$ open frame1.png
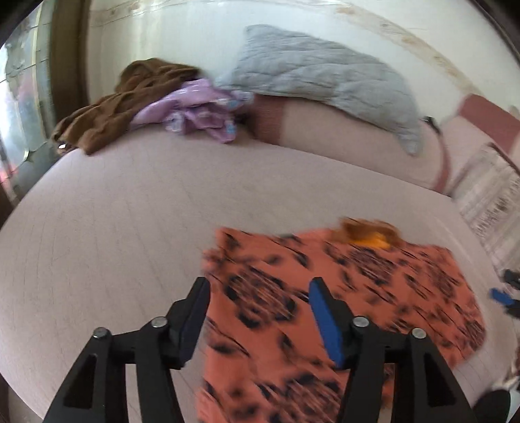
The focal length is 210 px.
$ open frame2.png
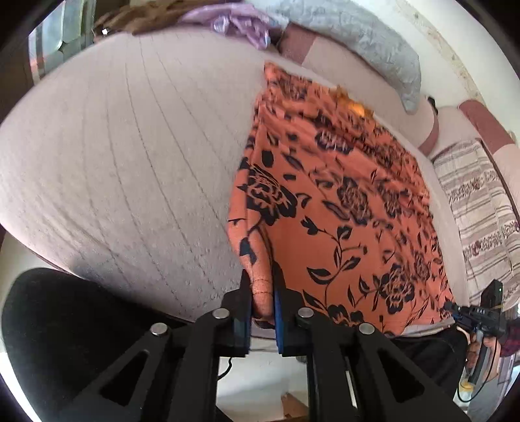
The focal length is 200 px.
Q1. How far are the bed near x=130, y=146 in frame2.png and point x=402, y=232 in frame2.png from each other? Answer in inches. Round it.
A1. The distance is about 16 inches.

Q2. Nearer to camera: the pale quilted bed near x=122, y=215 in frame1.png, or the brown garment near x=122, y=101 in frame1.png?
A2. The pale quilted bed is the nearer one.

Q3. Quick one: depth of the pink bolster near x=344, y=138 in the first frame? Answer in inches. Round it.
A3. It's about 22 inches away.

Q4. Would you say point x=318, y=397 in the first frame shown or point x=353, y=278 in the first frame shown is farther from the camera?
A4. Point x=353, y=278 in the first frame shown is the farther one.

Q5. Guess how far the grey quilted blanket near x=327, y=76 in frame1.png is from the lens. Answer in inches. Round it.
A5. Looks like 17 inches.

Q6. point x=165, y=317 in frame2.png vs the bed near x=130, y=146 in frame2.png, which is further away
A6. That would be the bed near x=130, y=146 in frame2.png.

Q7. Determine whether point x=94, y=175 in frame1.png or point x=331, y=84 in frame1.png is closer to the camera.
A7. Point x=94, y=175 in frame1.png, I think.

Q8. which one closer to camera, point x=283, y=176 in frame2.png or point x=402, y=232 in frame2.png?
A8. It looks like point x=283, y=176 in frame2.png is nearer.

